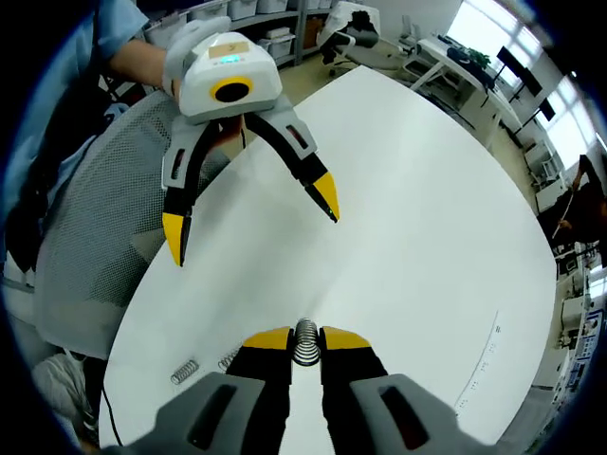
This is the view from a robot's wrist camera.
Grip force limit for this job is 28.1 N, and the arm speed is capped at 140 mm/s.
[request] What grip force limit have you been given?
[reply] 28.1 N
[request] Work out how far the held spring seen at <305, 342> is from the camera's viewpoint. Measure in millimeters. Roughly is fine. Return JSON.
[reply] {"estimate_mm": 97}
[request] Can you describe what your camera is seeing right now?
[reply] A gripper with yellow-tipped jaws holds a metal spring over a white table with more springs on it, while a second, similar gripper held by a person is open above the table in an office-like room.
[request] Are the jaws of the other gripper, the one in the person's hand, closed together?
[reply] No, its jaws are spread apart.
[request] Quick one: point <174, 356> nearer the lens than point <363, 340>? Return JSON.
[reply] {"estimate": false}
